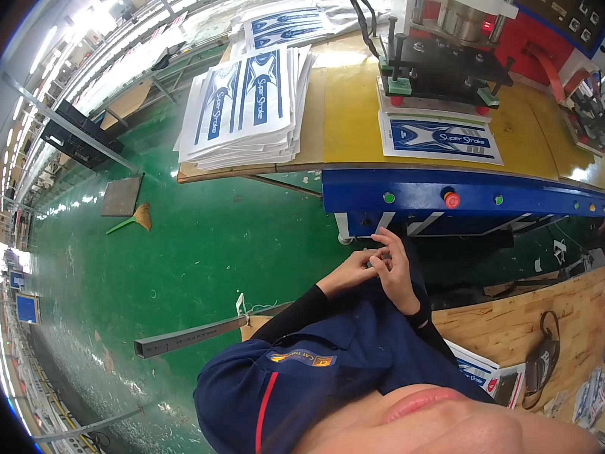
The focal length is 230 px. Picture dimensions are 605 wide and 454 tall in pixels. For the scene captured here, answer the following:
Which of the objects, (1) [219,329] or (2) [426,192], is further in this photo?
(1) [219,329]

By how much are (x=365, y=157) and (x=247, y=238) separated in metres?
1.248

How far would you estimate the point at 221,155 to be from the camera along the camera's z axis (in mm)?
450

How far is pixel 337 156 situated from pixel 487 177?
0.392 meters

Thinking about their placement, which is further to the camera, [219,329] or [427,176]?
[219,329]

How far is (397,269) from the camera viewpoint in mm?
386

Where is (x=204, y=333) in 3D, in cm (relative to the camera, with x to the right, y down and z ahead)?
(-23.9, 25.1, 47.9)

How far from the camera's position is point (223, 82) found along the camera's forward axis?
1.586 feet

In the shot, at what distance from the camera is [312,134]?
525 millimetres

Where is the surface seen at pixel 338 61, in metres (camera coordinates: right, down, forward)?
(0.134, -0.693, 0.786)

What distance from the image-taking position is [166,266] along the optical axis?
170.0 cm

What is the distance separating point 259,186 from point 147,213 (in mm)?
1185

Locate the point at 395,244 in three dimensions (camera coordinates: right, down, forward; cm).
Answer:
(17.1, 3.2, 40.5)

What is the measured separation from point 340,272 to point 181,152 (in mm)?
425

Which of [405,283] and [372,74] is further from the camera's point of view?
[372,74]

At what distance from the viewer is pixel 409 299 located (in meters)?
0.378

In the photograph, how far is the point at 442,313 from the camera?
594 millimetres

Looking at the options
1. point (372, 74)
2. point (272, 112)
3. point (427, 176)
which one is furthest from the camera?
point (372, 74)

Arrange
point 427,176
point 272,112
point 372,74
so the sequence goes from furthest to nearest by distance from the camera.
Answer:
1. point 372,74
2. point 427,176
3. point 272,112

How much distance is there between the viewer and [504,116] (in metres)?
0.419

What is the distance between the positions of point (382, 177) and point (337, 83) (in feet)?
1.001

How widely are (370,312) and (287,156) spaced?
1.190 feet

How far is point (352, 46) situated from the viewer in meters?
0.581
